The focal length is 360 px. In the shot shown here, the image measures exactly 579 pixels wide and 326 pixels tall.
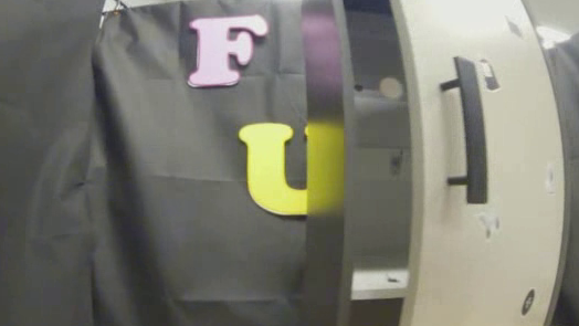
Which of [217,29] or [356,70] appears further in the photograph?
[217,29]

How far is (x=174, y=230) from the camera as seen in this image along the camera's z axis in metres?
0.990

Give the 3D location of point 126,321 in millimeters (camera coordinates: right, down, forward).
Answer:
(-486, 556, 899)

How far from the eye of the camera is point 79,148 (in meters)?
0.952

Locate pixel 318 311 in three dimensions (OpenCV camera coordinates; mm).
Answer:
(57, 271, 530)

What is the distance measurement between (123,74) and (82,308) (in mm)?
917

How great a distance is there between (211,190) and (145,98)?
43.8 cm

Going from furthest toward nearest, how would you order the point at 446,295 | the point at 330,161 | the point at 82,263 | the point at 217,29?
the point at 217,29
the point at 82,263
the point at 330,161
the point at 446,295

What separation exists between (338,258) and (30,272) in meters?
0.774

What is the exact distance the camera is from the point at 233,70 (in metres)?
1.199

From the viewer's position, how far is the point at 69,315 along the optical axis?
2.528ft

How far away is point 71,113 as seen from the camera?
957 mm

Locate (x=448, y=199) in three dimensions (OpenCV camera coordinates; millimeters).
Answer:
(138, 32, 282)

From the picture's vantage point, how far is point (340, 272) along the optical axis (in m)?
0.428

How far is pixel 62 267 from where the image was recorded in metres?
0.800

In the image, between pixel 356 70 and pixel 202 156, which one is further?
pixel 202 156

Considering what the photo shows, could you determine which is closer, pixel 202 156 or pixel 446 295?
pixel 446 295

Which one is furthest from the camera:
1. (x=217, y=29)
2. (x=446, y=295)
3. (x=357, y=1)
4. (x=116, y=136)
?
(x=217, y=29)

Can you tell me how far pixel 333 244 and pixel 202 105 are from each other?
2.684 ft

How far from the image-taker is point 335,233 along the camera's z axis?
471mm

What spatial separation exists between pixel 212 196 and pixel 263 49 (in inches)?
24.98

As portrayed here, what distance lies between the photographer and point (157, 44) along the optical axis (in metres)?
1.198

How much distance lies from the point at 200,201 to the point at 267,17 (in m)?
0.845
